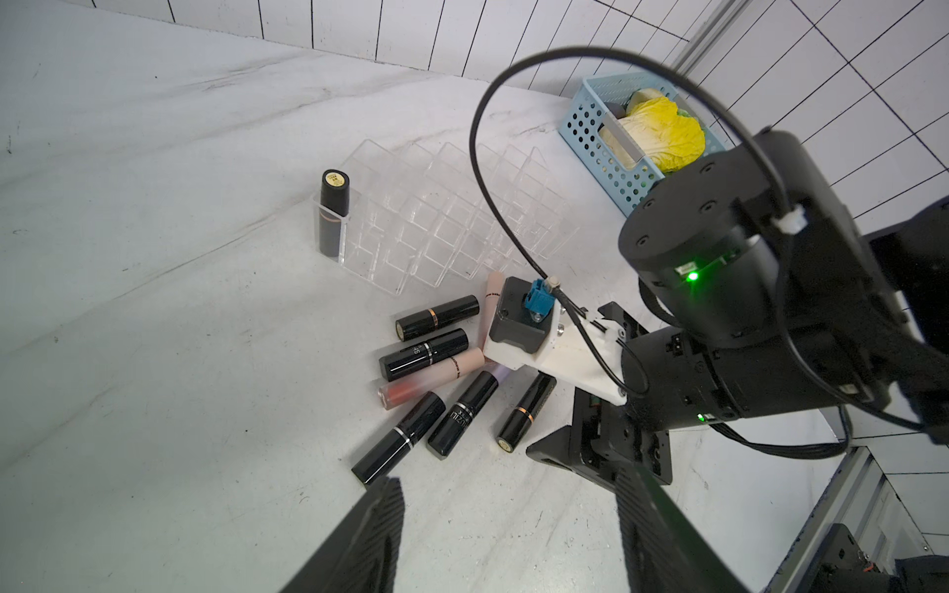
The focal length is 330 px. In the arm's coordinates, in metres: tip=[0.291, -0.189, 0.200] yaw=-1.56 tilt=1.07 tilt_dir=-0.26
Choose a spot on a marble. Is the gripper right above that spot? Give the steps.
Marble: pixel (193, 414)
Going straight down, the gripper lands at: (379, 500)
Gap right in the image: about -0.124 m
Gap up in the image: about 0.043 m
Image right, in the arm's axes = (cos(yaw), sin(yaw)) = (cos(-1.56), sin(-1.56)) = (0.011, -1.000)
Image up, in the arm's axes = (-sin(yaw), cos(yaw)) = (1.000, 0.011)
Move = gap right * image right + gap up * image up = -0.124 * (0.011, -1.000) + 0.043 * (1.000, 0.011) = (0.042, 0.124) m
New position = tip + move = (0.291, -0.189) + (0.042, 0.124) = (0.333, -0.065) m
Distance to move = sqrt(0.042^2 + 0.124^2) = 0.131 m
Lined up (within 0.02 m)? 0.131 >= 0.02, so no
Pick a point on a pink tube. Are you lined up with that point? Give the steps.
Pink tube: pixel (407, 388)
Going straight down, the gripper lands at: (379, 500)
Gap right in the image: about 0.007 m
Gap up in the image: about 0.072 m
Image right, in the arm's axes = (cos(yaw), sin(yaw)) = (cos(-1.56), sin(-1.56)) = (0.011, -1.000)
Image up, in the arm's axes = (-sin(yaw), cos(yaw)) = (1.000, 0.011)
Move = gap right * image right + gap up * image up = 0.007 * (0.011, -1.000) + 0.072 * (1.000, 0.011) = (0.072, -0.006) m
New position = tip + move = (0.291, -0.189) + (0.072, -0.006) = (0.363, -0.195) m
Distance to move = sqrt(0.072^2 + (-0.006)^2) = 0.072 m
Lined up (within 0.02 m)? 0.072 >= 0.02, so no
